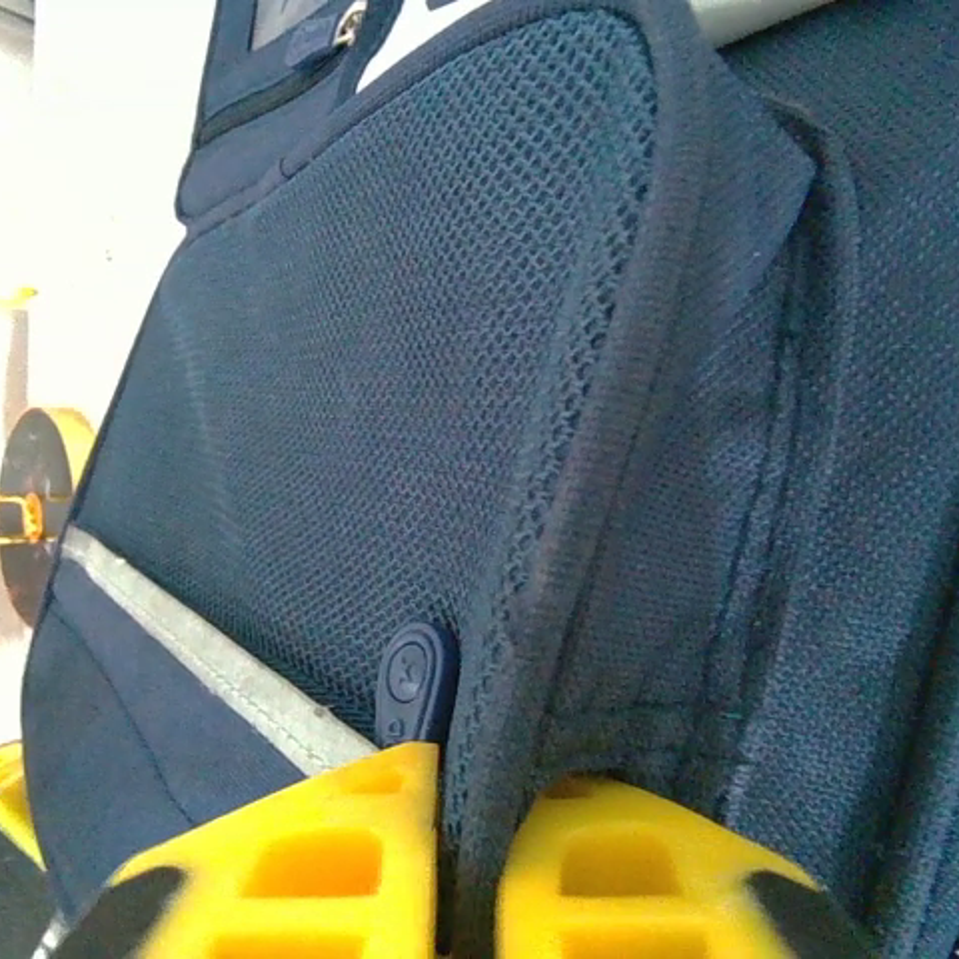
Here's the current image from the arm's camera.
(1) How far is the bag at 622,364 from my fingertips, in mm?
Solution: 53 mm
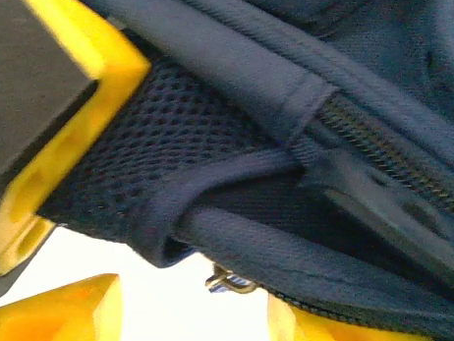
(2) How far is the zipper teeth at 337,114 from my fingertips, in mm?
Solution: 54 mm
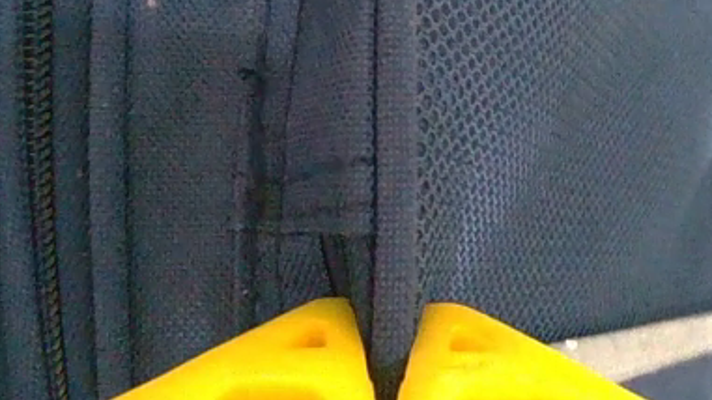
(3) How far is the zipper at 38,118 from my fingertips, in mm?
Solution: 57 mm
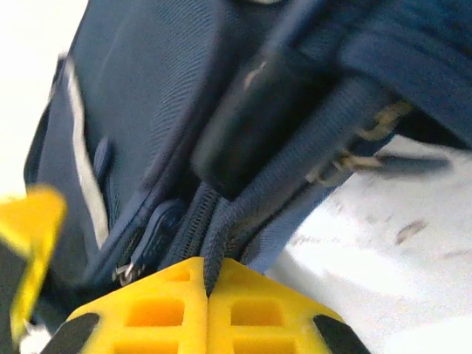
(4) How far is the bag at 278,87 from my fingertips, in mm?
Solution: 54 mm
